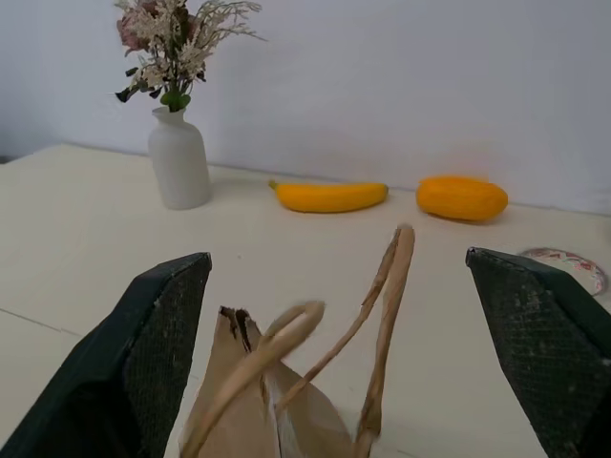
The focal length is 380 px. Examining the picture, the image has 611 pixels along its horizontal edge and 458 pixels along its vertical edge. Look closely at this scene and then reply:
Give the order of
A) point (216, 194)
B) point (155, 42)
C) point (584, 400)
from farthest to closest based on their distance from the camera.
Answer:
point (216, 194), point (155, 42), point (584, 400)

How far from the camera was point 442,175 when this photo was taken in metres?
0.622

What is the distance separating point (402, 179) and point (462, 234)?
0.161 meters

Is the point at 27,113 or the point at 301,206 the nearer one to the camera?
the point at 301,206

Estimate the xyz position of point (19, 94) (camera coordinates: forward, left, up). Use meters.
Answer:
(0.856, 0.639, 0.303)

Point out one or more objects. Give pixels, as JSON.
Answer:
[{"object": "small round dish", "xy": [565, 268]}]

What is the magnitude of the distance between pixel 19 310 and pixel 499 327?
0.489 meters

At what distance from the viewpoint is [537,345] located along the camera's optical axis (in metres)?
0.072

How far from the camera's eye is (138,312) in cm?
6.8

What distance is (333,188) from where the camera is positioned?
0.580 meters

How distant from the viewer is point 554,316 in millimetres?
70

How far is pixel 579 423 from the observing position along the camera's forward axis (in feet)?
0.210

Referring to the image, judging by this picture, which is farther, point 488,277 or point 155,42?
point 155,42

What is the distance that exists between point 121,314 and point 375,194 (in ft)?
1.801

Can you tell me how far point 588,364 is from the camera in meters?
0.062

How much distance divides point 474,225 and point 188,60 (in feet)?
1.477

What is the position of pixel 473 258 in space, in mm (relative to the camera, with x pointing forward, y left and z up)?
(100, -46, -8)

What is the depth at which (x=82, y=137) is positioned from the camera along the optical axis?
0.860 m
